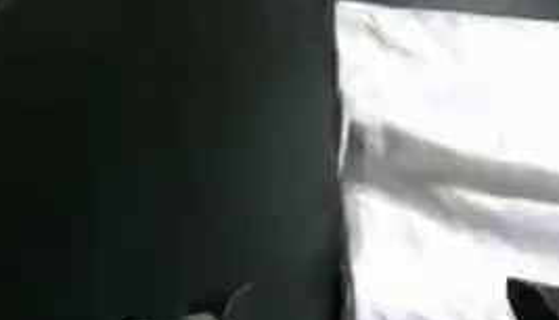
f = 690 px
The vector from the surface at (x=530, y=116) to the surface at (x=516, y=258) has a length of 136 millimetres.
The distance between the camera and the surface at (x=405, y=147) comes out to 346 millimetres.
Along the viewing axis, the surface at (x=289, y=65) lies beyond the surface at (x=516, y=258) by 162 millimetres.
